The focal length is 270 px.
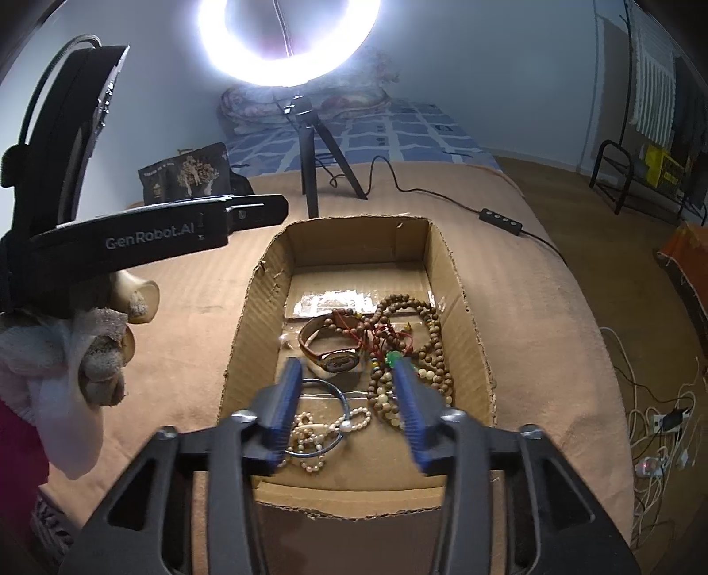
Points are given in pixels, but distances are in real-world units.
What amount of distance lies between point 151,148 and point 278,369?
0.867 m

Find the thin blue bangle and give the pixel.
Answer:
(325, 418)

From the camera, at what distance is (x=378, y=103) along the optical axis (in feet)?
2.954

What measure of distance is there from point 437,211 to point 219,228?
0.372 metres

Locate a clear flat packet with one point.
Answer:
(334, 303)

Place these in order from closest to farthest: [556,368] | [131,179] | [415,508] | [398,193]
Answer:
[415,508]
[556,368]
[398,193]
[131,179]

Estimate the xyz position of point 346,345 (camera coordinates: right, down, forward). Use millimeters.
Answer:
(-1, 47, 250)

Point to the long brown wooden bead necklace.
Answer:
(424, 349)

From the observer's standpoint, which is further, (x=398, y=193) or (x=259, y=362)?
(x=398, y=193)

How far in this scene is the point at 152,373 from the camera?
0.809ft

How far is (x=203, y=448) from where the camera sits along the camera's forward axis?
65 mm

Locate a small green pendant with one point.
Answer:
(392, 358)

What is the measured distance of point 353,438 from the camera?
189 mm

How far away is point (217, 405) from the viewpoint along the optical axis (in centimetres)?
22.1

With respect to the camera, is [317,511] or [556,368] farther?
[556,368]

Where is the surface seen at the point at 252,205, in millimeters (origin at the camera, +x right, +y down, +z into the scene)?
(-50, -47, 132)

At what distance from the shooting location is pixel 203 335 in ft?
0.912

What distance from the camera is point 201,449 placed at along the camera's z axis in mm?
64

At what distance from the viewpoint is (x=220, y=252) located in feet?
1.246

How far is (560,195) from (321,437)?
1.591m

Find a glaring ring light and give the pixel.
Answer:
(290, 42)

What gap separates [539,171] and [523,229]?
1.450 metres
